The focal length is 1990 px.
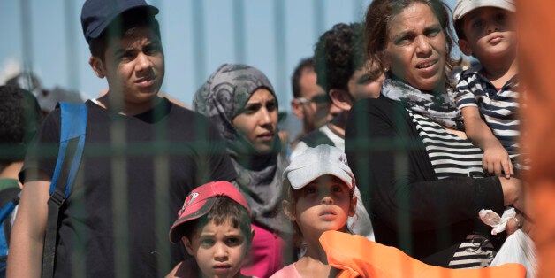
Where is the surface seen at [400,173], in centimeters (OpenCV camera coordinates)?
(34, 9, 548)

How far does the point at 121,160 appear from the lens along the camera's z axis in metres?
5.71

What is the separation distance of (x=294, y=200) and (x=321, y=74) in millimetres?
1824

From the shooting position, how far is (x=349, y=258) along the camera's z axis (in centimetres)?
513

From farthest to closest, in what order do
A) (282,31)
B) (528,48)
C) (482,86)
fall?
(482,86), (282,31), (528,48)

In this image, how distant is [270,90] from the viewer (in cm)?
711

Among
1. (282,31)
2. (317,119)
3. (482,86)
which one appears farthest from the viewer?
(317,119)

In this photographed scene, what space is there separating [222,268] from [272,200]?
1126 mm

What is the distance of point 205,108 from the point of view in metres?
7.12

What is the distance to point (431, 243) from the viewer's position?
5465 millimetres

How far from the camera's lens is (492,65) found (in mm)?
5945

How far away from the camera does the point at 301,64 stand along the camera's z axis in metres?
8.59

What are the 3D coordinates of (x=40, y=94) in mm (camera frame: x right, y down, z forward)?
(-903, -170, 7586)

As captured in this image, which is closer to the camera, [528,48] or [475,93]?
[528,48]

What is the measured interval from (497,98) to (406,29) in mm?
388

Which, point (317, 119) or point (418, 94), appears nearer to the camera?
point (418, 94)

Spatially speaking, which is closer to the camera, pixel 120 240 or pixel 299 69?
pixel 120 240

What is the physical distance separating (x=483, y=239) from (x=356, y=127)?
53cm

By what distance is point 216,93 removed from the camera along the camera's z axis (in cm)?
712

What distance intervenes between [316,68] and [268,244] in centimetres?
113

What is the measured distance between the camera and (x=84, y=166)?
5687 millimetres

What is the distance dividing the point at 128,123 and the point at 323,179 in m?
0.62

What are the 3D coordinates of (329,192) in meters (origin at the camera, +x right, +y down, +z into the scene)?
(0.15, 0.15, 5.77)
